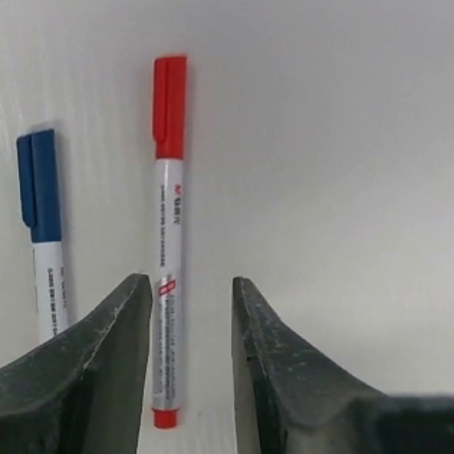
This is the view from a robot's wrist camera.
Input: How far should the jaws open to grab the blue cap at (x=38, y=175)? Report lengths in cm.
Output: 1.3cm
Input: I want to know how far the blue cap at (x=38, y=175) is from the red cap at (x=168, y=92). Report lengths in cm.
Output: 5.7cm
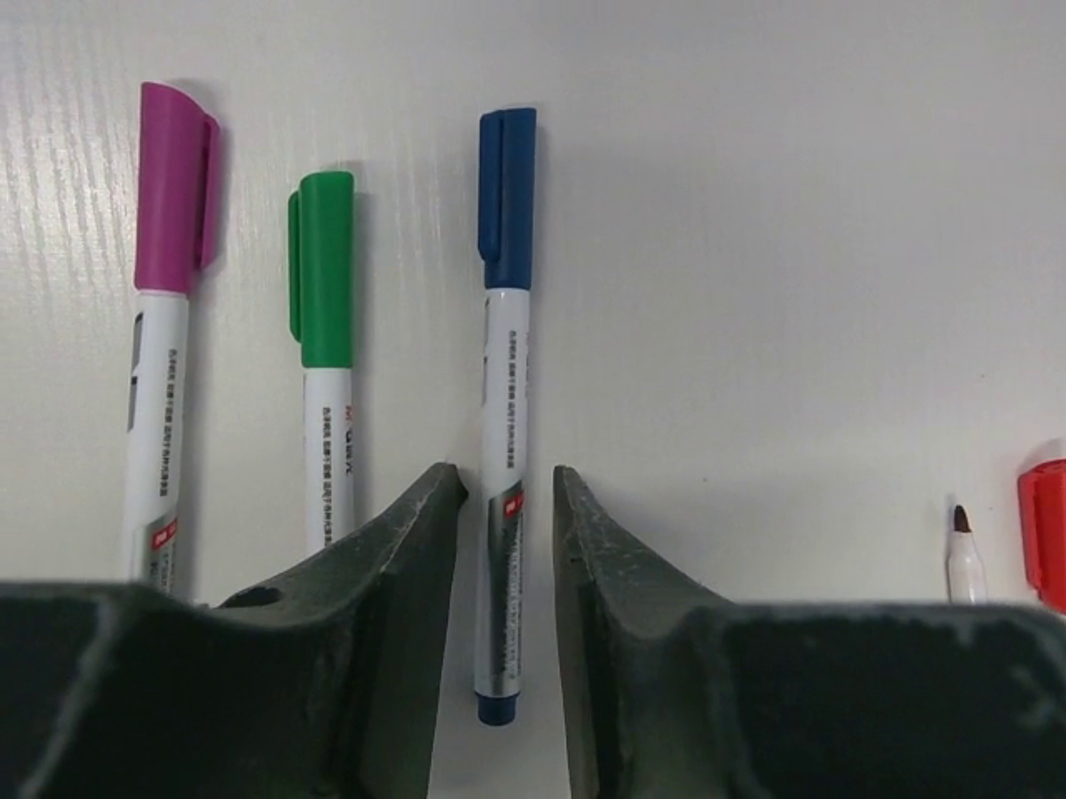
Input: I want to know how far the red cap at (x=1041, y=486) is from the blue cap at (x=508, y=132). Report lengths in cm.
Output: 16.6cm
